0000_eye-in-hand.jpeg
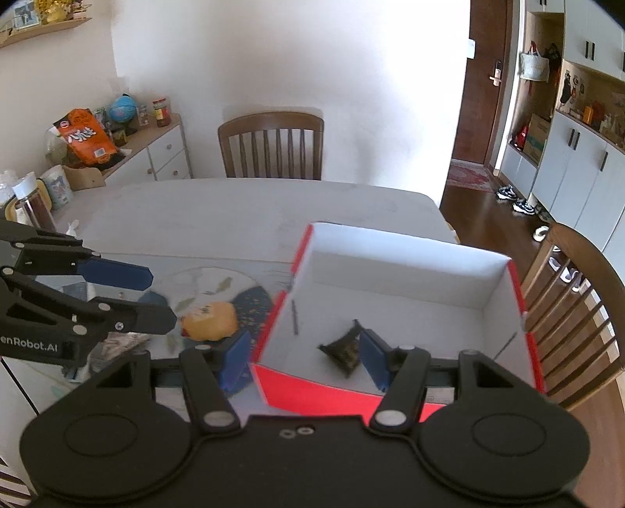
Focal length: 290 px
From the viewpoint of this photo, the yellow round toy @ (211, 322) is fourteen inches away.
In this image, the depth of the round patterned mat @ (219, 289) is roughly seventeen inches.
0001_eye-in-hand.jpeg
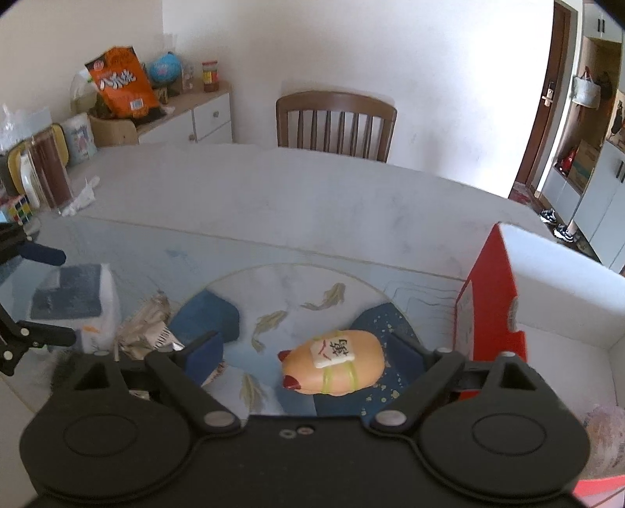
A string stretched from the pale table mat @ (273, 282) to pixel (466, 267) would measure ten inches.
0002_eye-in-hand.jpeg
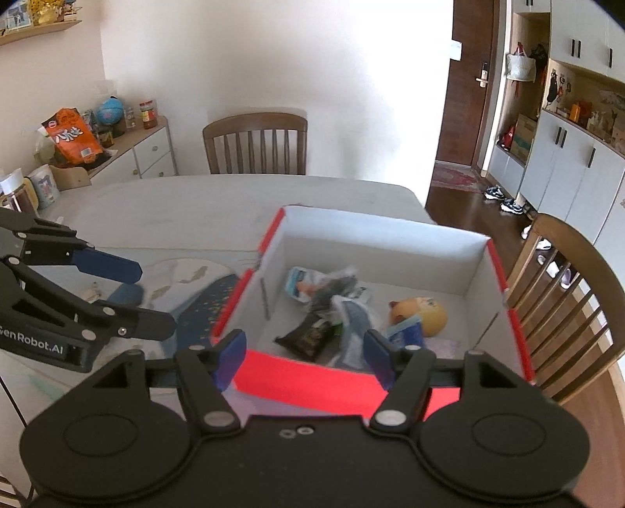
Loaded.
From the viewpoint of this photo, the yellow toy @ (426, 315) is twelve inches away.
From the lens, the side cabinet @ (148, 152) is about forty-two inches away.
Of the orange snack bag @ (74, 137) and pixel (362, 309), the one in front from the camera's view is pixel (362, 309).
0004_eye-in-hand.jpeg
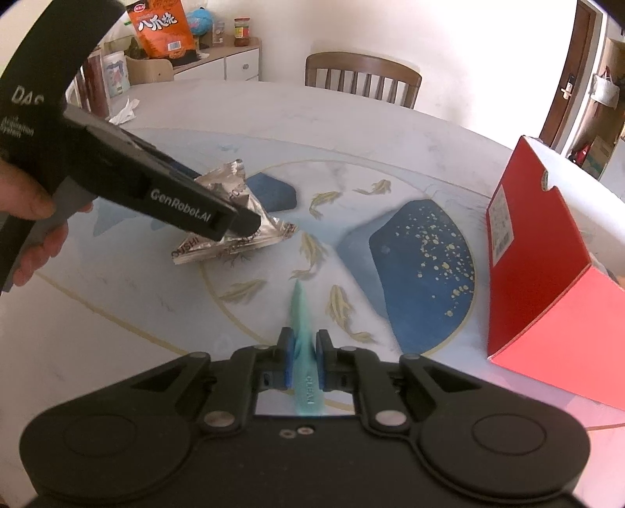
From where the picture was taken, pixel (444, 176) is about fourteen inches away.
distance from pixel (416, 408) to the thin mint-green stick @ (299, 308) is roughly five inches
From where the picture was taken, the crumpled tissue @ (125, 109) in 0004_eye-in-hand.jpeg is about seventeen inches away.
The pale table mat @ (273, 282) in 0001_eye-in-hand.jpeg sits twelve inches from the camera.
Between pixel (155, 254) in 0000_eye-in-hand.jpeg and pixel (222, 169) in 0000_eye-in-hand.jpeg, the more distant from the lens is pixel (222, 169) in 0000_eye-in-hand.jpeg.
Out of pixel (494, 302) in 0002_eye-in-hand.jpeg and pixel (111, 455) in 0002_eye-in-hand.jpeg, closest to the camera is pixel (111, 455) in 0002_eye-in-hand.jpeg.
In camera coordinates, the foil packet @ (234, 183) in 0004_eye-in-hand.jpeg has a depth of eight inches.
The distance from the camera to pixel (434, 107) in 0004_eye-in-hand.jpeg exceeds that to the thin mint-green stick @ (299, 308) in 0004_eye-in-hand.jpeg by thirty-three inches.
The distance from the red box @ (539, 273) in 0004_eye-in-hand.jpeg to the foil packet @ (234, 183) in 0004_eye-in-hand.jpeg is nine inches.
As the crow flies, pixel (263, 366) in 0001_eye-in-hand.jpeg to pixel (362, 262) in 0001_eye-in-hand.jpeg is seven inches.
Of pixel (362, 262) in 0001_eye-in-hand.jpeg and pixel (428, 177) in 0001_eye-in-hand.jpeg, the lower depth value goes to pixel (362, 262) in 0001_eye-in-hand.jpeg.
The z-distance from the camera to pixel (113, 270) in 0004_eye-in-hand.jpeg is eight inches.
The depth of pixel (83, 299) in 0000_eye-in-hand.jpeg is fourteen inches.
